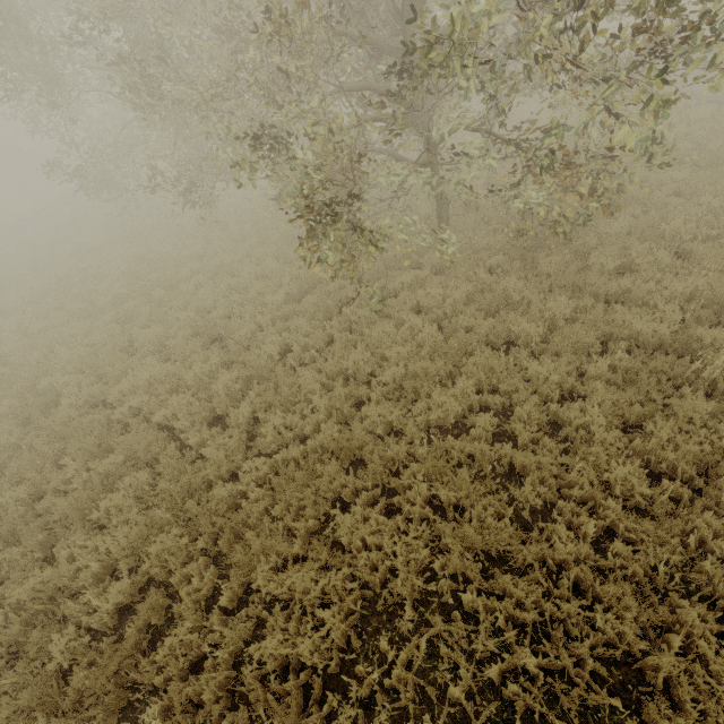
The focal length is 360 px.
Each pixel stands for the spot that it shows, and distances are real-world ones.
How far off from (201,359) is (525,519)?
7.33 metres

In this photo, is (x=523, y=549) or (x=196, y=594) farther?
(x=196, y=594)

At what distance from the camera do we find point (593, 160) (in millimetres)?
6594

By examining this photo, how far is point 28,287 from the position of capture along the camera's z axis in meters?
15.4

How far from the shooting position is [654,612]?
3514mm

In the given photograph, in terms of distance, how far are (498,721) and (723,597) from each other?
2.56m

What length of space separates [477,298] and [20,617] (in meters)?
9.10

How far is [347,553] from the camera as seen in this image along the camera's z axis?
4828 mm

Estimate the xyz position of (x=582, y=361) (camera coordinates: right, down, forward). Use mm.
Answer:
(3737, -10, 6148)

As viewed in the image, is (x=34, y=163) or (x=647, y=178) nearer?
(x=647, y=178)

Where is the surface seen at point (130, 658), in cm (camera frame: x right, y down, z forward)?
(-284, 364, 444)

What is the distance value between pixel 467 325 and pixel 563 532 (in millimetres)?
4074

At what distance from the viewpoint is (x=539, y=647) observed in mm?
3627

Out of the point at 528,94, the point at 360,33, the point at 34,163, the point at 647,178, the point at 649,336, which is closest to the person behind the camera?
the point at 360,33

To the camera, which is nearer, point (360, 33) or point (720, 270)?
point (360, 33)

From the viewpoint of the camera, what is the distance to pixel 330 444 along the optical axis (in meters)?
5.53

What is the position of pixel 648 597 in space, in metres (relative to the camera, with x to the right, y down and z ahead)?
(2.83, 2.33, 3.57)

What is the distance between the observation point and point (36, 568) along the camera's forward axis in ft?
17.8

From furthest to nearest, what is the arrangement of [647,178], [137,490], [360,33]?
[647,178] → [137,490] → [360,33]

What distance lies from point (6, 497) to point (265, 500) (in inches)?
205

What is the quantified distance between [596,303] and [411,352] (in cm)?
387

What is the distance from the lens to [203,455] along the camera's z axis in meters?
6.73

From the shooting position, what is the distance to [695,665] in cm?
330
